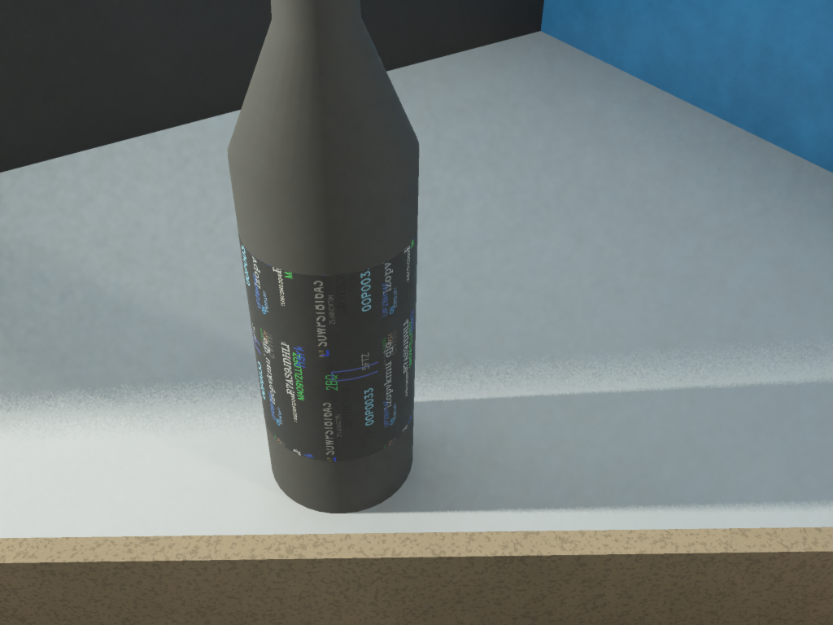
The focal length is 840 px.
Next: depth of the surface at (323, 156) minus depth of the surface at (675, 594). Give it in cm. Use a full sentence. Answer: The front-to-back separation from the surface at (675, 594) back to the surface at (323, 156) is 8.1 centimeters.
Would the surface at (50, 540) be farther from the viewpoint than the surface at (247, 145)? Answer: No
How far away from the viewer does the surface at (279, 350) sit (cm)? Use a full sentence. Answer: The depth at the surface at (279, 350) is 36.1 centimeters.
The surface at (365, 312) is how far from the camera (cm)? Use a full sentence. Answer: Along the camera's viewing axis, the surface at (365, 312) is 34.5 centimeters out.
